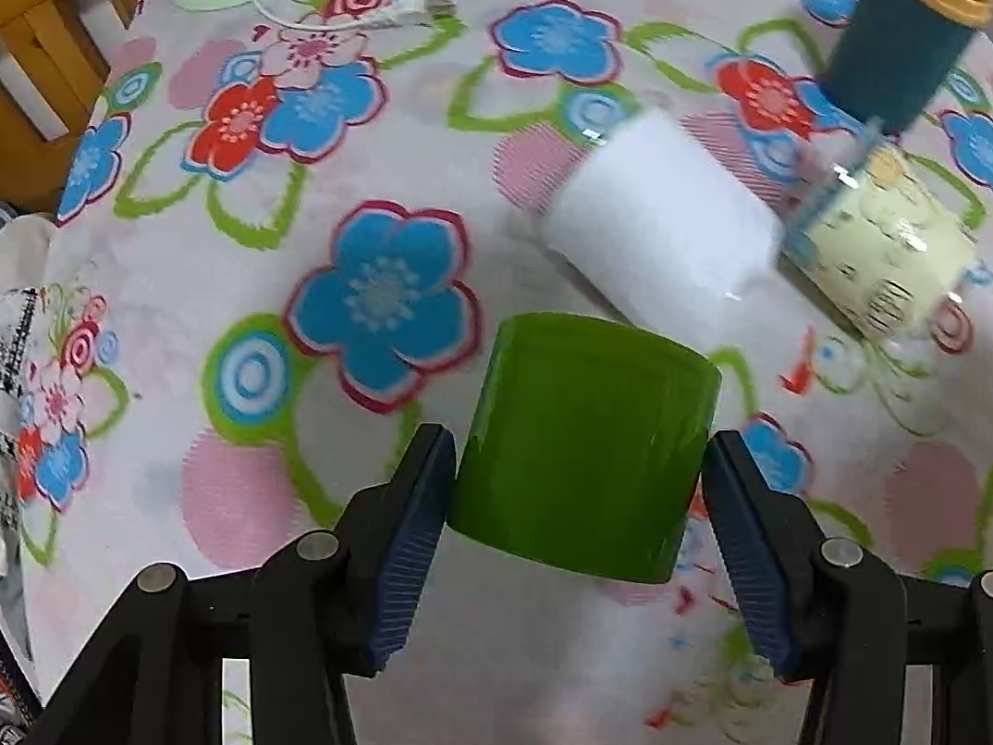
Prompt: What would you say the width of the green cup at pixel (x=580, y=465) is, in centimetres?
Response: 4.6

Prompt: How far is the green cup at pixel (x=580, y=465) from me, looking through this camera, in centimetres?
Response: 9.9

